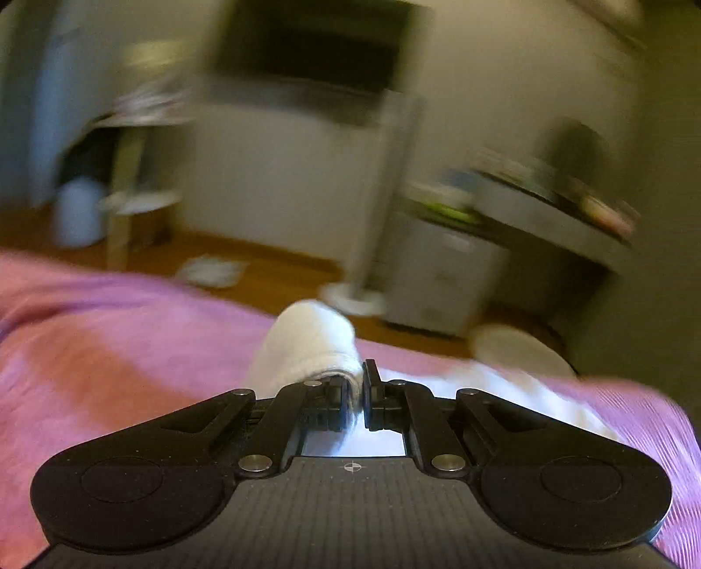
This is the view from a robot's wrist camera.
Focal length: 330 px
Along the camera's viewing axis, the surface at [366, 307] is 1.56 m out.
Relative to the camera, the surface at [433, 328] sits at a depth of 1.46 m.
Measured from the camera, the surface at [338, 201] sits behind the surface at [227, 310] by 1.18 m.
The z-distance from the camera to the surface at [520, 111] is 1.31 m.
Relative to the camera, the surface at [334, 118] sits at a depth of 1.44 m.
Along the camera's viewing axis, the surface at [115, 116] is 1.02 m out.
